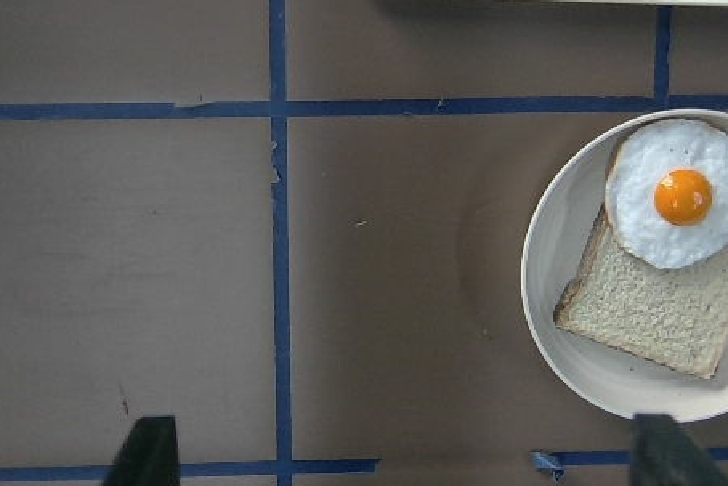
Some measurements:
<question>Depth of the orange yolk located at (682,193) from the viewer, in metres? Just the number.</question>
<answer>0.439</answer>
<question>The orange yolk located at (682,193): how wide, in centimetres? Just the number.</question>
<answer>3.2</answer>
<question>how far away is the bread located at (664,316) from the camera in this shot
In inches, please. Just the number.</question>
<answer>18.4</answer>
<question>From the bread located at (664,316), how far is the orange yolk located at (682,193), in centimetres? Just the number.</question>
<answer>8.4</answer>
